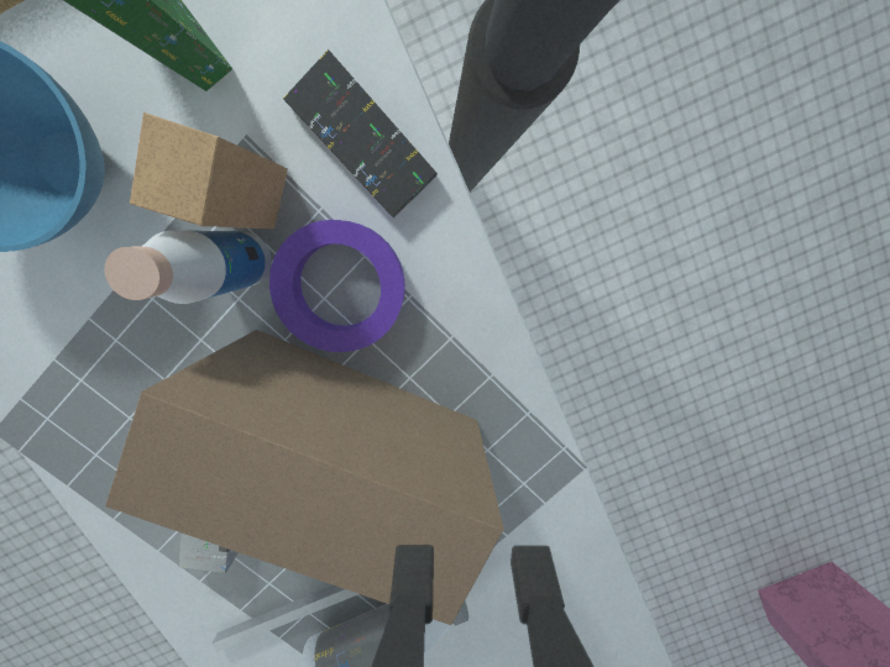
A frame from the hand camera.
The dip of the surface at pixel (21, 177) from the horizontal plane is 51 deg.
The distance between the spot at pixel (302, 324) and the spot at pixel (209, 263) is 10.6 centimeters.
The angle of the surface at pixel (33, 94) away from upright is 34 deg.
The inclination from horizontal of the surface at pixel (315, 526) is 0 deg.
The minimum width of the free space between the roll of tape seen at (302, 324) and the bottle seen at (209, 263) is 0.8 centimeters.
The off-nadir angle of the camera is 13 deg.
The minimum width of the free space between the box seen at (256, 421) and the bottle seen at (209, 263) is 4.1 centimeters.
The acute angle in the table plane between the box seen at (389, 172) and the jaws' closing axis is 46 deg.
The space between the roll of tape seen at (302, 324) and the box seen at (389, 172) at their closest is 2.0 centimeters.
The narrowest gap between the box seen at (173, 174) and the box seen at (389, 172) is 3.8 centimeters.
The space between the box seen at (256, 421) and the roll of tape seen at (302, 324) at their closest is 1.4 centimeters.
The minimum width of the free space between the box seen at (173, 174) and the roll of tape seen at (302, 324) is 1.8 centimeters.
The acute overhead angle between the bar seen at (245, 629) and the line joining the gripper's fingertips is 25 deg.
